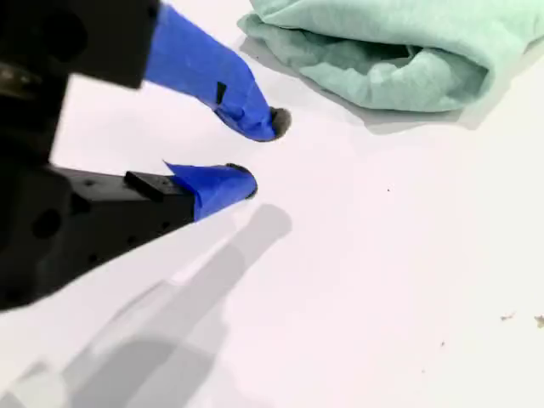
Report the point-to-point distance between point (256, 47) and point (434, 249). (Unit: inches) Answer: Roughly 7.7 in
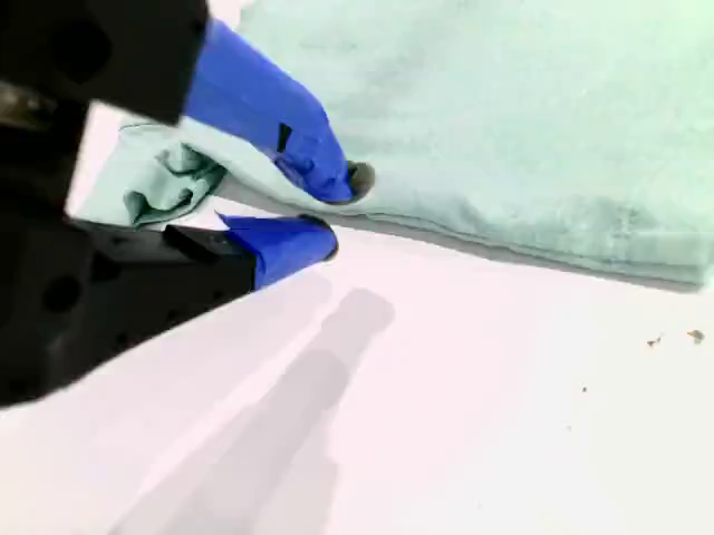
Report the point-to-point distance between point (297, 515) and point (45, 440). (Unit: inches) Answer: Roughly 4.4 in
